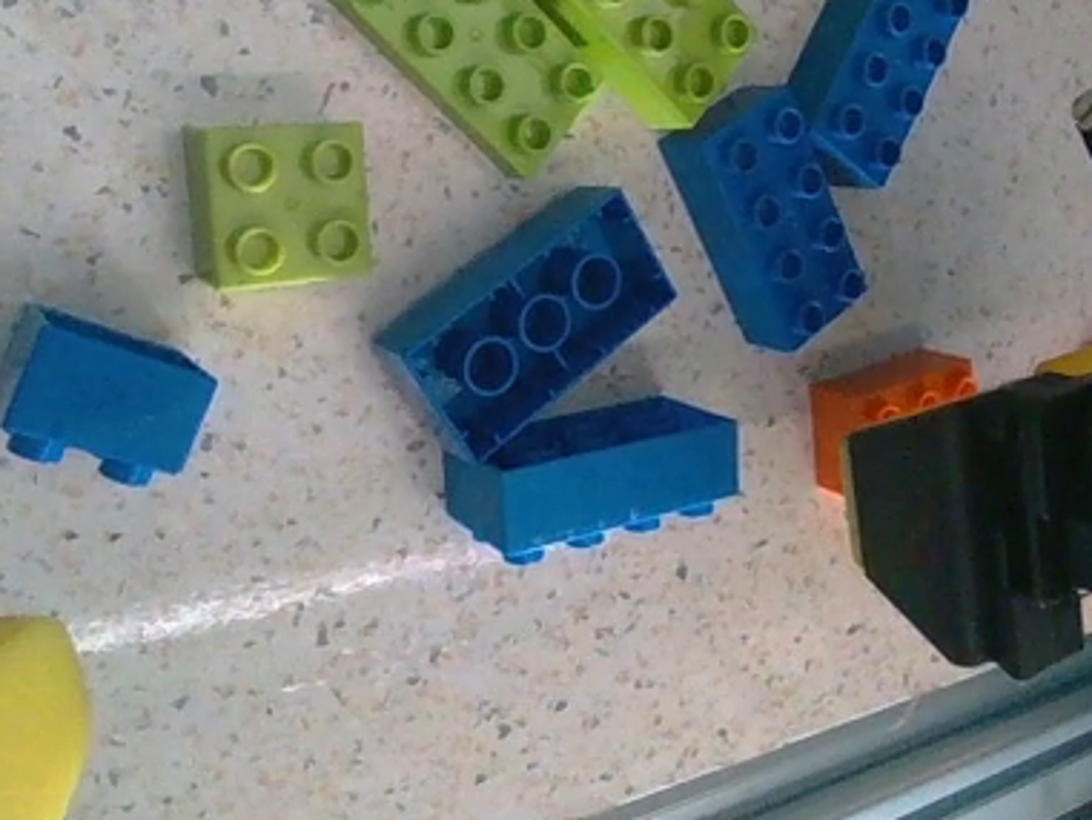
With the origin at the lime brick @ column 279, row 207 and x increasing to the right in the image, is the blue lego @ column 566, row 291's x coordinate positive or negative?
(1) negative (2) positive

2

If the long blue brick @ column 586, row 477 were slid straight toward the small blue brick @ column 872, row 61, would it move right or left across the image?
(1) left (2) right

2

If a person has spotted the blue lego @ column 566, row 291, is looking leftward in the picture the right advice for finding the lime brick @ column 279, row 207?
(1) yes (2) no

1

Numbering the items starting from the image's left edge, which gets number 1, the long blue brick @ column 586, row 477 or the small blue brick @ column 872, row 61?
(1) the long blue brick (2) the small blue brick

1

